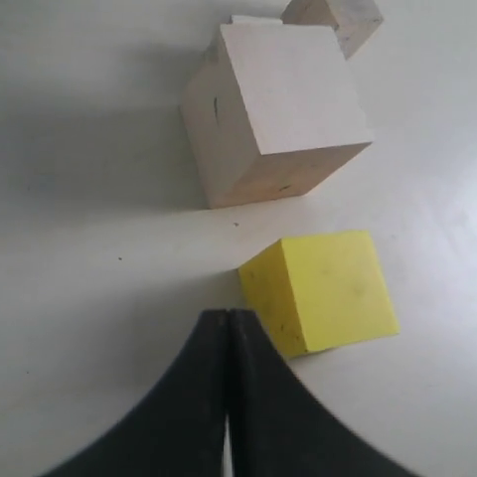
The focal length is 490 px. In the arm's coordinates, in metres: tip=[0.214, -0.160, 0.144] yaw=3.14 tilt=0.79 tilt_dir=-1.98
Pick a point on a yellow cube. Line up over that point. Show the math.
Yellow cube: pixel (316, 292)
Going straight down, the gripper lands at: (113, 374)
Offset right in the image ≈ 0.091 m
Offset up in the image ≈ 0.040 m
Image right, in the arm's axes = (cos(yaw), sin(yaw)) = (cos(3.14), sin(3.14)) = (-1.000, 0.002)
Image up, in the arm's axes = (-sin(yaw), cos(yaw)) = (-0.002, -1.000)
Move = offset right × image right + offset up × image up = 0.091 × (-1.000, 0.002) + 0.040 × (-0.002, -1.000) = (-0.091, -0.040) m
Target = tip + move = (0.214, -0.160) + (-0.091, -0.040) = (0.123, -0.200) m
Length of the move = √((-0.091)² + (-0.040)²) = 0.099 m
Already lined up (within 0.02 m)? 0.099 ≥ 0.02, so no
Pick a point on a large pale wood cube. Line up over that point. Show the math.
Large pale wood cube: pixel (274, 118)
Going straight down, the gripper lands at: (113, 374)
Offset right in the image ≈ 0.062 m
Offset up in the image ≈ 0.130 m
Image right, in the arm's axes = (cos(yaw), sin(yaw)) = (cos(3.14), sin(3.14)) = (-1.000, 0.002)
Image up, in the arm's axes = (-sin(yaw), cos(yaw)) = (-0.002, -1.000)
Move = offset right × image right + offset up × image up = 0.062 × (-1.000, 0.002) + 0.130 × (-0.002, -1.000) = (-0.062, -0.130) m
Target = tip + move = (0.214, -0.160) + (-0.062, -0.130) = (0.152, -0.290) m
Length of the move = √((-0.062)² + (-0.130)²) = 0.144 m
Already lined up (within 0.02 m)? 0.144 ≥ 0.02, so no
